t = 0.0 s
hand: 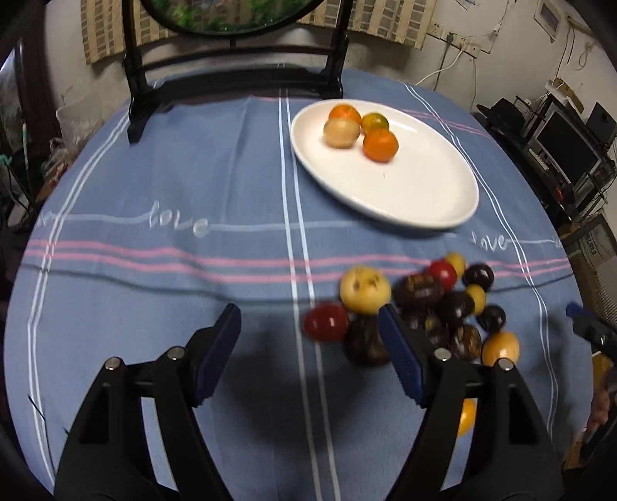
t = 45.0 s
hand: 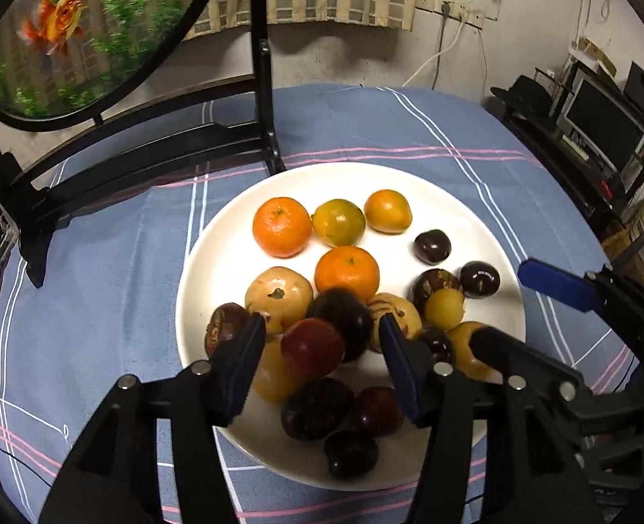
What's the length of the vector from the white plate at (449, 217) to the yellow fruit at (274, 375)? Roughly 19.3 centimeters.
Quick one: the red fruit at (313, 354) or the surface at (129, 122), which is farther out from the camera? The surface at (129, 122), it's more distant.
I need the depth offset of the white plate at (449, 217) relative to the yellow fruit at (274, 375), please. by 8.4 centimeters
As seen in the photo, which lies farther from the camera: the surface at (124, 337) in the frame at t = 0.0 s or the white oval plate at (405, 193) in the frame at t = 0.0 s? The white oval plate at (405, 193) in the frame at t = 0.0 s, it's more distant.
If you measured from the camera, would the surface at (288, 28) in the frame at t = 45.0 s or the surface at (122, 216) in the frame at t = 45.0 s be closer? It's the surface at (122, 216) in the frame at t = 45.0 s.
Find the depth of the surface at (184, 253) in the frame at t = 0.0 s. 18.3 centimeters, roughly.
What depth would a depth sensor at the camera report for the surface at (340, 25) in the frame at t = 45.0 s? Roughly 58.9 centimeters.
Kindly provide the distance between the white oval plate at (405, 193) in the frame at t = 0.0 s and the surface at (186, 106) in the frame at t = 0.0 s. Looks like 37.9 centimeters.
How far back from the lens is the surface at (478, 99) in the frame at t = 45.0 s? Maybe 87.7 centimeters.
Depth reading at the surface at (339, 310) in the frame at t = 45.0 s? 13.7 centimeters.
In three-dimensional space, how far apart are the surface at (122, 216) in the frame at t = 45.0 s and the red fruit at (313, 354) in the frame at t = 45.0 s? Best guess: 26.6 centimeters.
